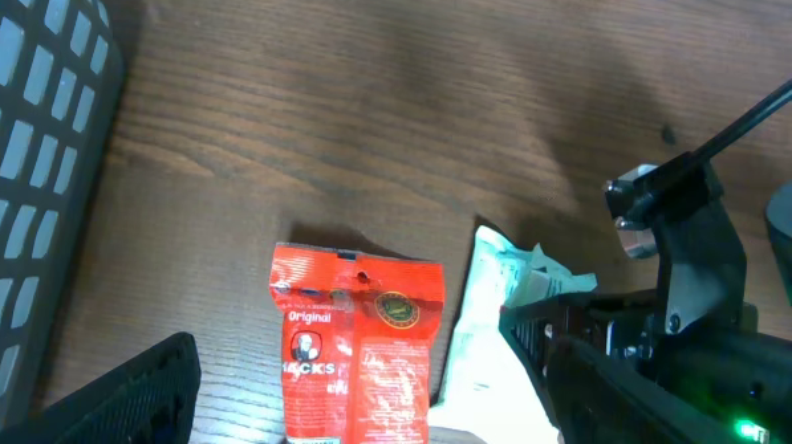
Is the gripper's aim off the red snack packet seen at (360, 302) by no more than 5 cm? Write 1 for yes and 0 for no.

0

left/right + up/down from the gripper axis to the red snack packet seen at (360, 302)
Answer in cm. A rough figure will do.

1 cm left and 10 cm down.

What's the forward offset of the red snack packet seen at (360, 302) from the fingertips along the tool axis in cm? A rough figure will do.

14 cm.

